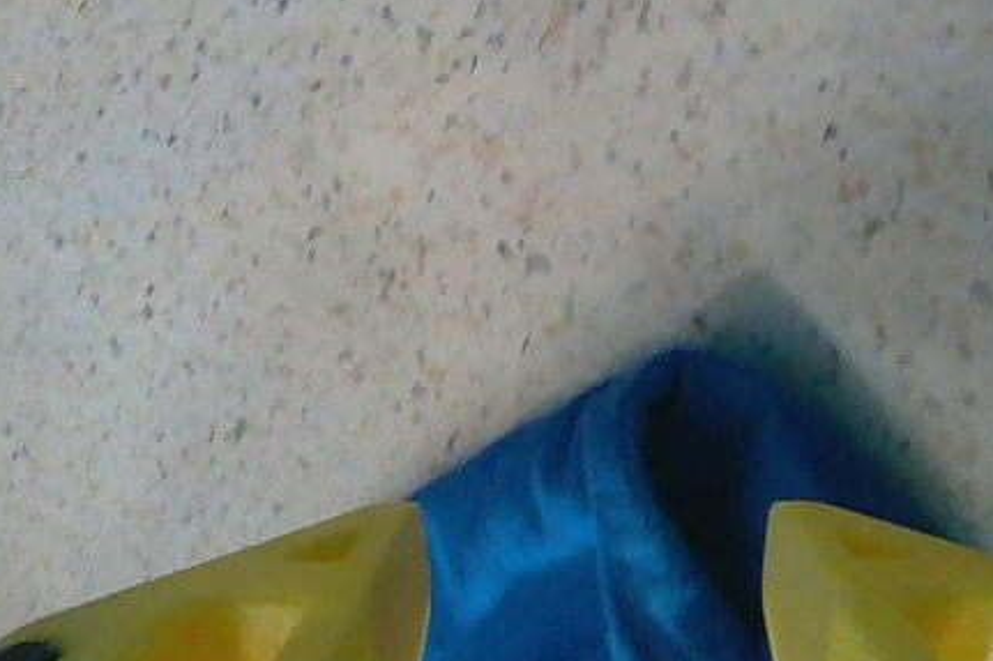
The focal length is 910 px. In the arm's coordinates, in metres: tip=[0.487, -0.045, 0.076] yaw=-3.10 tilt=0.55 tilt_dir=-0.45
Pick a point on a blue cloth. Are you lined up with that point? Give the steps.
Blue cloth: at (595, 546)
Going straight down, the gripper lands at: (772, 354)
Offset right in the picture ≈ -0.022 m
Offset up in the picture ≈ -0.030 m
Picture right, in the arm's axes = (cos(yaw), sin(yaw)) = (cos(-3.10), sin(-3.10)) = (-0.999, -0.042)
Picture up, in the arm's axes = (-sin(yaw), cos(yaw)) = (0.042, -0.999)
Move = offset right · picture right + offset up · picture up = -0.022 · (-0.999, -0.042) + (-0.030) · (0.042, -0.999) = (0.021, 0.031) m
Goal = tip + move = (0.487, -0.045) + (0.021, 0.031) = (0.508, -0.014) m
Length of the move = √(0.021² + 0.031²) = 0.037 m
Lined up (within 0.02 m)? 0.037 ≥ 0.02, so no
